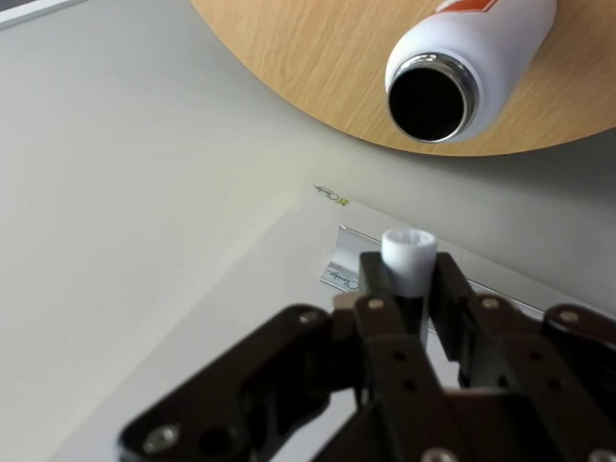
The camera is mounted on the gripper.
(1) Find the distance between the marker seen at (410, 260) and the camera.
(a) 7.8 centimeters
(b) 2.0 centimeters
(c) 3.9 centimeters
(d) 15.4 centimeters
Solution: (d)
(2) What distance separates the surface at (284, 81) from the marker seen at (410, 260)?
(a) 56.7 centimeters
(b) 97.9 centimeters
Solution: (a)
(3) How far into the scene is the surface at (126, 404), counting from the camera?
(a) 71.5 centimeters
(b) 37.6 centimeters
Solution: (b)
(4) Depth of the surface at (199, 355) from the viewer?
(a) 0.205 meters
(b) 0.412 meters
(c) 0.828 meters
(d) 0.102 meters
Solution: (b)
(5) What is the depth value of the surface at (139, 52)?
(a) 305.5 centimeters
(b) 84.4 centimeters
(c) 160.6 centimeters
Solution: (b)
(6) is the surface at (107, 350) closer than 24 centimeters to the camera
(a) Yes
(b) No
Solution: (b)
